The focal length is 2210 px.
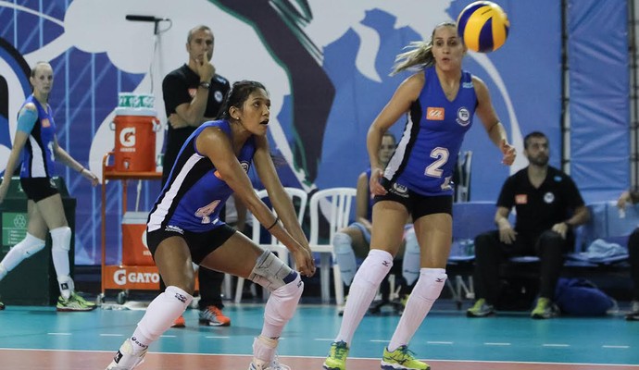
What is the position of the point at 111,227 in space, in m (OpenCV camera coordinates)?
(-2.01, 0.41, 21.34)

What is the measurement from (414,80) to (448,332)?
421 centimetres

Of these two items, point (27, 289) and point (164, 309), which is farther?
point (27, 289)

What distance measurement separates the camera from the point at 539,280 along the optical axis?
18.5 metres

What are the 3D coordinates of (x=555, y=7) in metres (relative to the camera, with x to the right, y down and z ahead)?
(2.18, -1.64, 20.41)

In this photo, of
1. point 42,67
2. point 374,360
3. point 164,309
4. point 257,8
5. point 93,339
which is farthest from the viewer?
point 257,8

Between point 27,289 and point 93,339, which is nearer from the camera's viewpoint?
point 93,339

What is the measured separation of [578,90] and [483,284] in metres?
2.96

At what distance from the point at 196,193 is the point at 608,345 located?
4.18m

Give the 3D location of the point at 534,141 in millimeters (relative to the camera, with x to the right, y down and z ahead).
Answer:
(1777, -355, 18234)

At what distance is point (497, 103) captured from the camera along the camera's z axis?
20625mm

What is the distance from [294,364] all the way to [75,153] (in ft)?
33.5

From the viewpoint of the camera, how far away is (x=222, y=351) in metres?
12.7

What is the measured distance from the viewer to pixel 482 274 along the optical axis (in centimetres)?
1809

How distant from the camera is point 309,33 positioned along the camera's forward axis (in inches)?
832

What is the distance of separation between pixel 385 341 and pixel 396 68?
269cm

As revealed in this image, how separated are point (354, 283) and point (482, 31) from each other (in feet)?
5.01

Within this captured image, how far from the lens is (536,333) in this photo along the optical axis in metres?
15.1

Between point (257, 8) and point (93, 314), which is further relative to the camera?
point (257, 8)

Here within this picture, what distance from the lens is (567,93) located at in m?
20.4

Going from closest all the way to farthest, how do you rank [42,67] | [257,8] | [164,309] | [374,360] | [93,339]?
[164,309], [374,360], [93,339], [42,67], [257,8]

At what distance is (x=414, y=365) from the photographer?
11.0 meters

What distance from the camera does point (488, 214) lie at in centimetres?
1931
